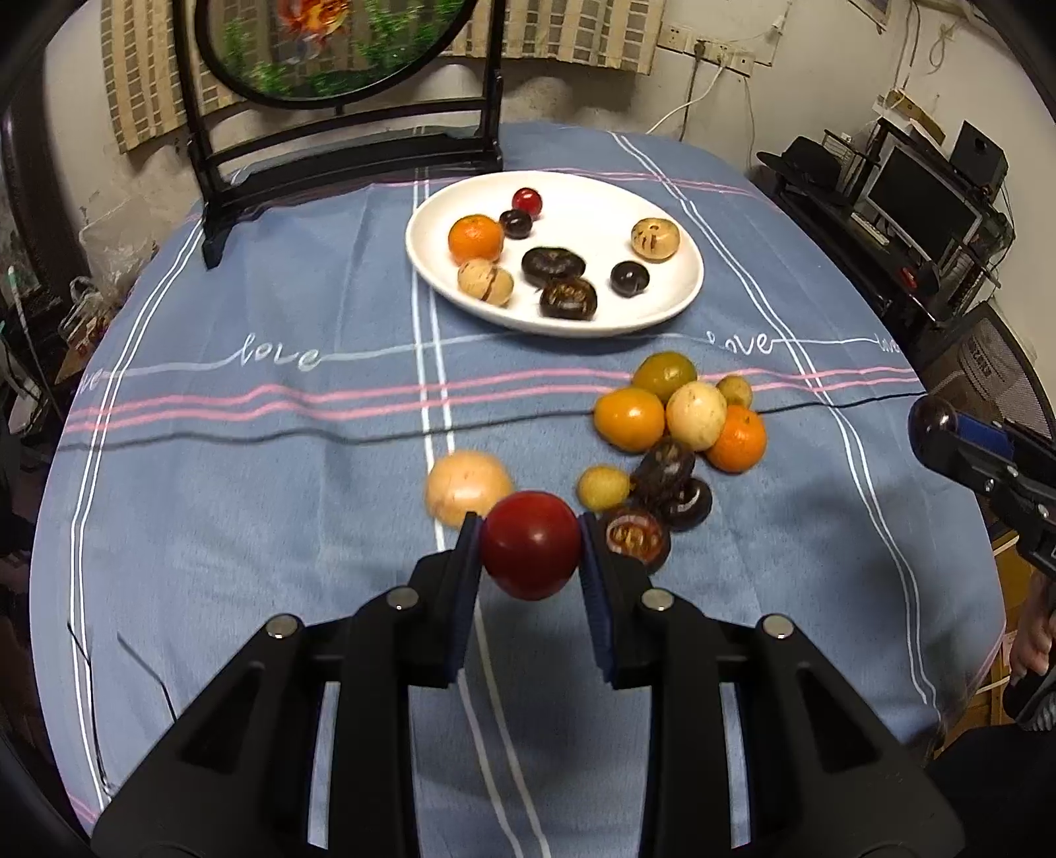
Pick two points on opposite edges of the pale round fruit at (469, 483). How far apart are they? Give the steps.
Actual size ≈ 4.6 cm
Opposite edges: (425, 505), (504, 466)
Size in the image = √((504 - 425)² + (505 - 466)²) = 88 px
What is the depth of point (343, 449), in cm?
22.4
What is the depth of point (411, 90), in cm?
75.5
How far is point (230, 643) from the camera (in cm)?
14.9
